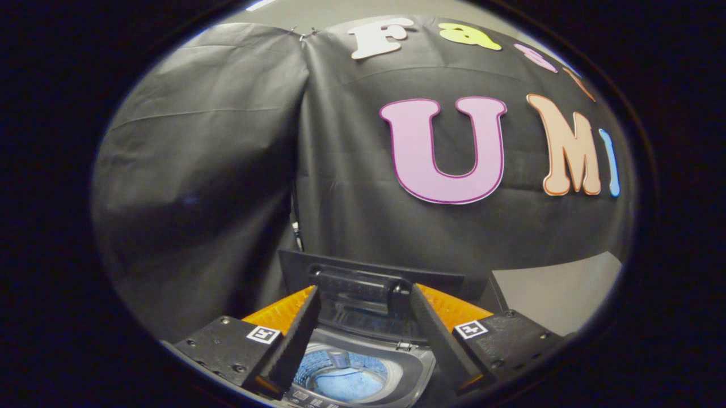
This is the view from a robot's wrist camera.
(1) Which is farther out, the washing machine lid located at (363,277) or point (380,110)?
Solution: Farther: point (380,110)
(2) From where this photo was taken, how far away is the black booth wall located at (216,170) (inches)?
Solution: I'd estimate 12 inches.
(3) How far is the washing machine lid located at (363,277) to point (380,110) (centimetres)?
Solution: Somewhere around 45 centimetres.
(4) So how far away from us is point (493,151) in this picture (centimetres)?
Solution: I'd say 33 centimetres.
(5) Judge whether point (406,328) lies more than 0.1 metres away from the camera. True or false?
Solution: True.
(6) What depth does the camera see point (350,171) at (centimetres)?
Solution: Looks like 49 centimetres.
